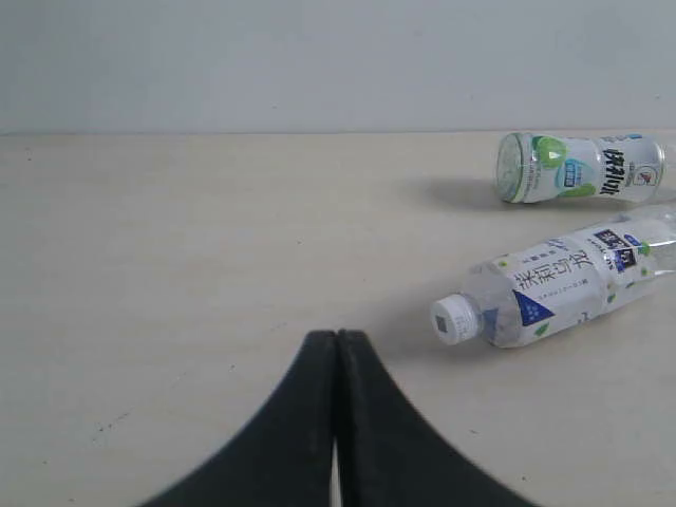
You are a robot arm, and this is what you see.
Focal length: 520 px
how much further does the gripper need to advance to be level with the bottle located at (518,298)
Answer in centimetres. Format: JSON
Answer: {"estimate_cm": 19.3}
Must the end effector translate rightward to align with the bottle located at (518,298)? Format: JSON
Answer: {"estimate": true}
